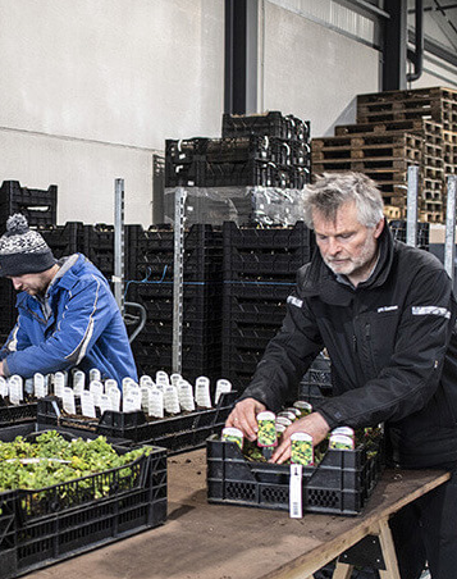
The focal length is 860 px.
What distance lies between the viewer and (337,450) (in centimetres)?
253

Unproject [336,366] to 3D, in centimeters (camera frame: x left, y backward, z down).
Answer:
(-40, -319, 29)

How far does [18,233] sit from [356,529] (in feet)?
7.96

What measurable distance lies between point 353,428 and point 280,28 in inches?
402

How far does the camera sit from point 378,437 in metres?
3.00

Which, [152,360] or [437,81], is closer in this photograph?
[152,360]

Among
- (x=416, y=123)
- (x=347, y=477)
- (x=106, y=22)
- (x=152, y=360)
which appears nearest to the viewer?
(x=347, y=477)

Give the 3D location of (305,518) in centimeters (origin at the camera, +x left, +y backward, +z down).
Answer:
(-23, -254, 68)

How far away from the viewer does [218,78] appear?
11.2 m

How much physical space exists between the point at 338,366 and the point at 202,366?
14.7 ft

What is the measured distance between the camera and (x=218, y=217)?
9.19 m

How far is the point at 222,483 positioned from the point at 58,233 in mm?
5530

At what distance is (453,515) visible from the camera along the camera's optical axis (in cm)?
300

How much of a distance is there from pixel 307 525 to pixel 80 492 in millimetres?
681

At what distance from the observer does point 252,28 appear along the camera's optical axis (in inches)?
445

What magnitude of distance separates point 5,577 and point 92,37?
8078 mm

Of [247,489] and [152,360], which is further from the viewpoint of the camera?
[152,360]

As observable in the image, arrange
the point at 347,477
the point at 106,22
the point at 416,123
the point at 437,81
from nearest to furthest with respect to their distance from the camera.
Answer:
the point at 347,477
the point at 106,22
the point at 416,123
the point at 437,81

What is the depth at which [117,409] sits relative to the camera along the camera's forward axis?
3211 mm

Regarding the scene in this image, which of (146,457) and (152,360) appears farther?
(152,360)

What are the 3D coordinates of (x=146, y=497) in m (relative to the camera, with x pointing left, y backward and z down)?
(0.23, -2.43, 0.60)

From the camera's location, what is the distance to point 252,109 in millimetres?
11302

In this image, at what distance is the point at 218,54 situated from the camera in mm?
11179
